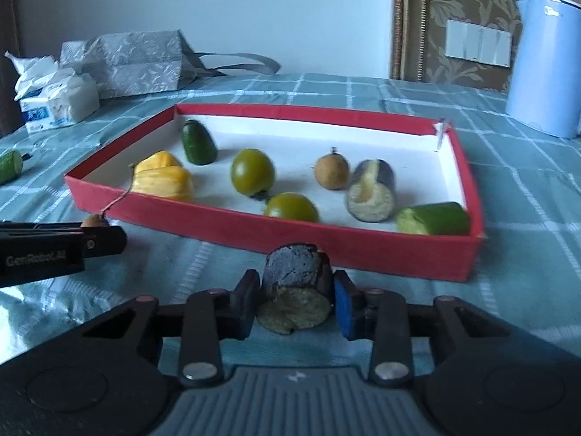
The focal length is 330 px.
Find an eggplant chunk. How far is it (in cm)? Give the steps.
Pixel: (372, 186)
Edge pixels: (370, 159), (370, 222)
Size in the image = 222 − 159 = 63 px
True size ≈ 4.5 cm
Distance from the camera = focal length × true size / size in the image = 330 × 4.5 / 63 = 23.6 cm
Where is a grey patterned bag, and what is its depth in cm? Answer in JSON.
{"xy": [125, 63], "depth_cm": 53.1}
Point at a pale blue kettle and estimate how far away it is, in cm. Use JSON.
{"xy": [550, 96], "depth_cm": 38.8}
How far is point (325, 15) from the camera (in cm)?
70.3
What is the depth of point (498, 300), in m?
0.162
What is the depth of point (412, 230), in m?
0.181
